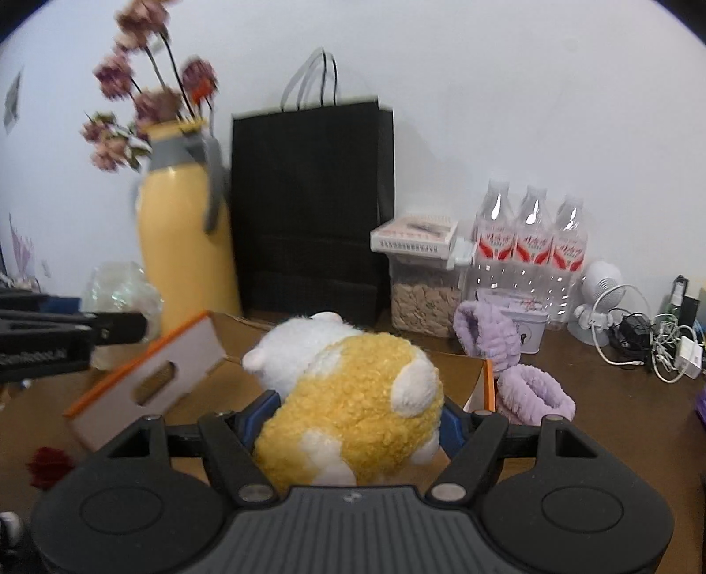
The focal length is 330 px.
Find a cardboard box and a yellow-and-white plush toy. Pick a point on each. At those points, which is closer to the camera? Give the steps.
Cardboard box: at (189, 375), depth ≈ 35.2 cm
Yellow-and-white plush toy: at (358, 411), depth ≈ 10.5 cm
Compare the depths: 10.5 < 35.2
Closer to the camera: yellow-and-white plush toy
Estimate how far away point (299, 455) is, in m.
0.096
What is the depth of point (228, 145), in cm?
56.3
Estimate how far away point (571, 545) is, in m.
0.036
